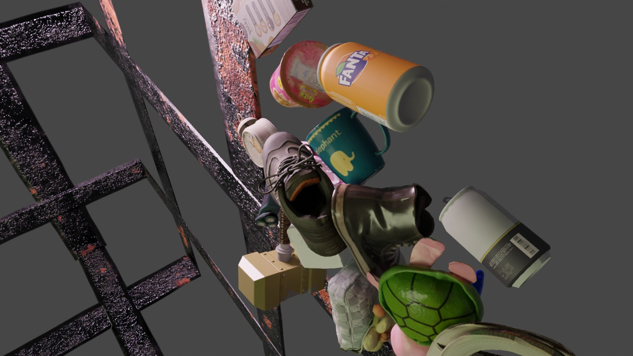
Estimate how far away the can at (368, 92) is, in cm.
56.2
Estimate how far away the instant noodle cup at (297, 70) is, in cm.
69.9
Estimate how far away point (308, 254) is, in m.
0.87
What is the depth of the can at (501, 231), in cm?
52.3
